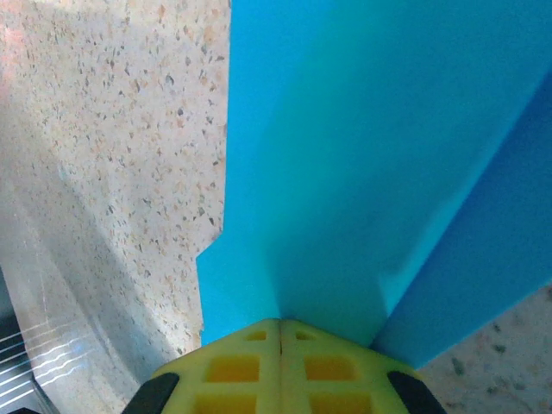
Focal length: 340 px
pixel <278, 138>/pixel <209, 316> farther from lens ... Pixel <209, 316>
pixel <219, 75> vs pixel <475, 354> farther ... Pixel <219, 75>
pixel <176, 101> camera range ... 10.6 centimeters
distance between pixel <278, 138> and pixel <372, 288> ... 4.0 centimeters
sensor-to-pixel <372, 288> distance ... 7.2 centimeters
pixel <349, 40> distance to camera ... 6.3 centimeters
